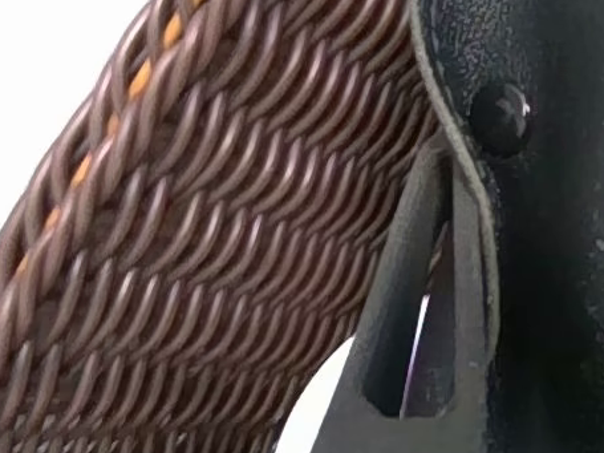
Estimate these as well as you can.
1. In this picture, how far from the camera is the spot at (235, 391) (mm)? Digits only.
224
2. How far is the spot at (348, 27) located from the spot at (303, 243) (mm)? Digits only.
54
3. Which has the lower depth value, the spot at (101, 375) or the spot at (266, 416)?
spot at (101, 375)
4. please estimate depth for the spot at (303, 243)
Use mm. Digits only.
212
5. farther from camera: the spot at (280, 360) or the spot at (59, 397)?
spot at (280, 360)
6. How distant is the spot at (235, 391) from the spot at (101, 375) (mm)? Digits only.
39
